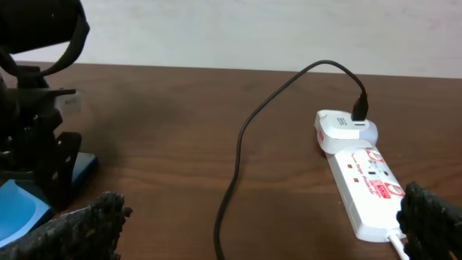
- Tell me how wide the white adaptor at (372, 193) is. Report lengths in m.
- The white adaptor at (372, 193) measures 0.064 m across.
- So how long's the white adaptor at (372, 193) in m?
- The physical length of the white adaptor at (372, 193) comes to roughly 0.161 m.
